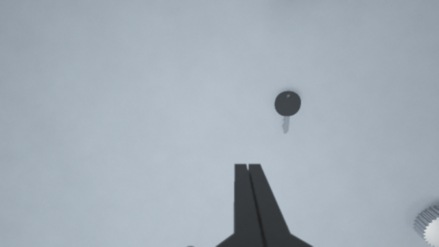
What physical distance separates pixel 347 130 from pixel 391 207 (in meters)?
0.11

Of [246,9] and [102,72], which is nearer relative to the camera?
[246,9]

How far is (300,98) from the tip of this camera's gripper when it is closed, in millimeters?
133

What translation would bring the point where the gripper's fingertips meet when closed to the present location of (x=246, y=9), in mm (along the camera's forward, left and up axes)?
(82, -10, 136)

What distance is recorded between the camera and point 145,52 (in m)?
0.21

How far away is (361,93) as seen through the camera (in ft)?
0.69

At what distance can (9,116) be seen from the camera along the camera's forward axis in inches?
9.62

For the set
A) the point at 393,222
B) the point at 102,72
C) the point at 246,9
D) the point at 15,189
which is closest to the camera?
the point at 246,9

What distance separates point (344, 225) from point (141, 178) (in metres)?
0.25

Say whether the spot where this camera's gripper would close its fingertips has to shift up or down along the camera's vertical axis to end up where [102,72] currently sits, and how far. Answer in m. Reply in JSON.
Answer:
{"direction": "up", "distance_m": 0.085}

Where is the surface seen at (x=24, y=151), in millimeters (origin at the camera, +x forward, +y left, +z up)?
(257, 237, -34)

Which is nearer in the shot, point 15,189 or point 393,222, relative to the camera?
point 393,222

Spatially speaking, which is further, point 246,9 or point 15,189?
point 15,189

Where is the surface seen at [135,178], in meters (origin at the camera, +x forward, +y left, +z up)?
(0.258, 0.103, -0.067)

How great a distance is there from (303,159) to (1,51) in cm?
34.3

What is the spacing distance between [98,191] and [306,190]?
0.839 ft

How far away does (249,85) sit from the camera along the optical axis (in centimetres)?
21.4

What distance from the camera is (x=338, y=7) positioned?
0.19 metres

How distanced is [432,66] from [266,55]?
15.3cm

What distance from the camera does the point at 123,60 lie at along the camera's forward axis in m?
0.22

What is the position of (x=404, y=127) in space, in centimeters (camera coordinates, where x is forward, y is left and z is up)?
(21.6, -18.9, -0.4)

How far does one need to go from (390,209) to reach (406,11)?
0.21 m

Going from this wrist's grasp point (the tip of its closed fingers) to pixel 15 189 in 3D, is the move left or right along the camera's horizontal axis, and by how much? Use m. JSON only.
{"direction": "left", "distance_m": 0.280}

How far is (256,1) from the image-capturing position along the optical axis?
191mm

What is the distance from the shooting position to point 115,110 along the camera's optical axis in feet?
0.76

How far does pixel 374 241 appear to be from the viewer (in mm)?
260

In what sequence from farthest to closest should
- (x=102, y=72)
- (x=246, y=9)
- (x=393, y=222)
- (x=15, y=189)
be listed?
(x=15, y=189)
(x=393, y=222)
(x=102, y=72)
(x=246, y=9)
